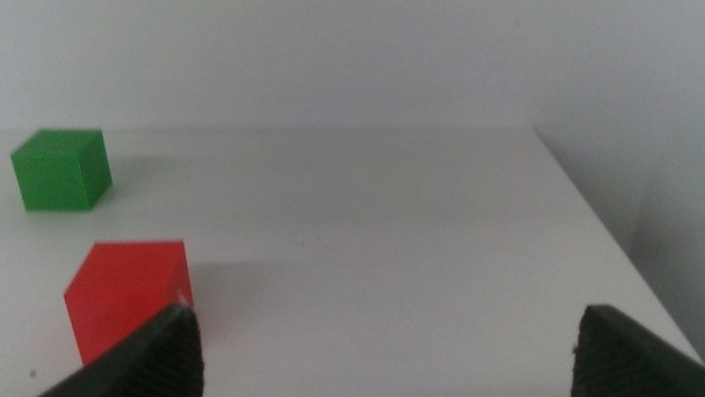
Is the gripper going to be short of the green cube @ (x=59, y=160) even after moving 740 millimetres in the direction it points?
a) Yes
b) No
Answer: b
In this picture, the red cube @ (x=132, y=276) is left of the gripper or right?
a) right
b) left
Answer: b
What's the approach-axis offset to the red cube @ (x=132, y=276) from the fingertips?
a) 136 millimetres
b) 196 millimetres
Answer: b
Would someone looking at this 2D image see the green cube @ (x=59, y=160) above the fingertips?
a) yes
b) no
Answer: a
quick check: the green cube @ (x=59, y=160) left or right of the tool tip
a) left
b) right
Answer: a
